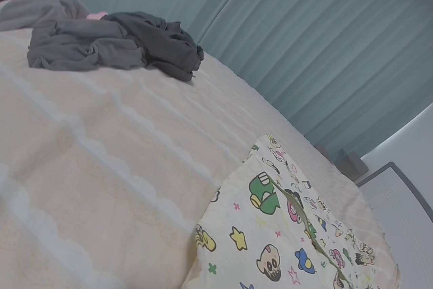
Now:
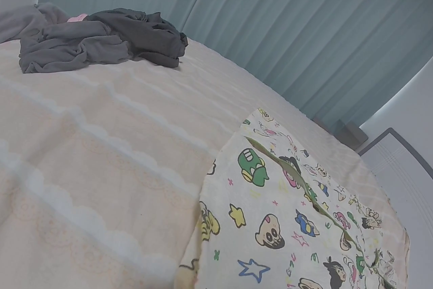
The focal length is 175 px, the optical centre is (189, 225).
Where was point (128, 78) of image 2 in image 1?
[138, 88]
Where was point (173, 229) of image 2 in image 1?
[166, 273]
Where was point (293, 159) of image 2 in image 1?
[297, 193]
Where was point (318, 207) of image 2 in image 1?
[316, 245]
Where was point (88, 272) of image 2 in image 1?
out of view
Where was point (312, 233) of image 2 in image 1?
[309, 270]
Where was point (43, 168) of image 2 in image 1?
[30, 188]
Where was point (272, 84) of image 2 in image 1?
[280, 108]
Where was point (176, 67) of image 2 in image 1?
[189, 81]
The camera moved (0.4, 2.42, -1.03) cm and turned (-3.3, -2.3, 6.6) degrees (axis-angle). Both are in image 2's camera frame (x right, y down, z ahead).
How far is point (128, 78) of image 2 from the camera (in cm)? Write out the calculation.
Same point in image 1: (138, 88)
Lens distortion: too large to triangulate
Depth ~ 21.7 cm
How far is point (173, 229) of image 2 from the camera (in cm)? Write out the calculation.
Same point in image 1: (166, 273)
Lens distortion: small
Corrected for the turn = (166, 273) rotated by (3.3, 2.3, -6.6) degrees = (178, 264)
Disparity in y = 264 - 229 = 35 px
Pixels from centre = 264 - 225 = 39 px
Depth = (focal length * move down - pixels from centre * move ahead) / disparity = (175 * 2.42 - 39 * (-1.03)) / 35 = (423.5 - (-40.17)) / 35 = 463.67 / 35 = 13.2 cm
